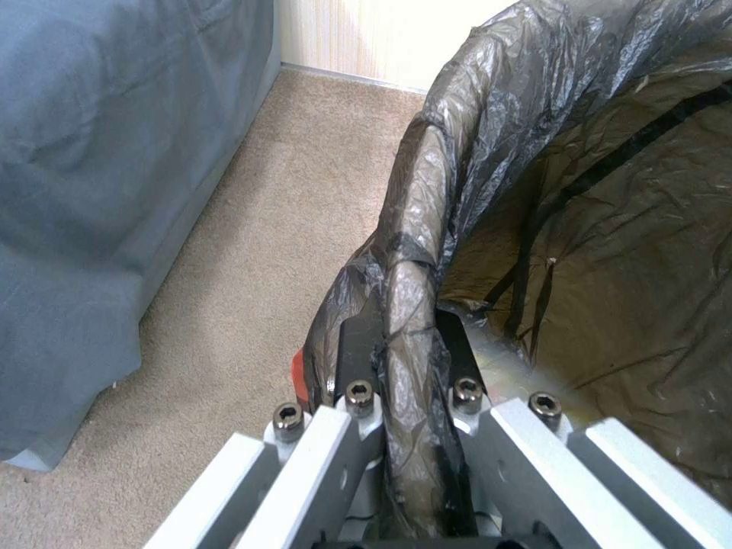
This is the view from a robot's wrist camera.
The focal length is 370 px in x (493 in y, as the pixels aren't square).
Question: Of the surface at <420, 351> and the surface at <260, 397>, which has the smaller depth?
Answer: surface at <420, 351>

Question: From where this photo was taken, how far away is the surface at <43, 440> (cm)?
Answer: 40.3

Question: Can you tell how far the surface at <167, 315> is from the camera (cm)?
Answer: 54.8

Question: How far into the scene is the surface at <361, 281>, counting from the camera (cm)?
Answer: 13.7

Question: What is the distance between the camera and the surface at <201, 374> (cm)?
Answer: 50.5

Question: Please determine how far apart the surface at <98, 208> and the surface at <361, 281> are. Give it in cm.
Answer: 33.9

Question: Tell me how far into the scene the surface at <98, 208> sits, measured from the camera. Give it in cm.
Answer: 35.4

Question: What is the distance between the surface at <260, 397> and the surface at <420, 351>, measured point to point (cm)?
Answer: 43.4

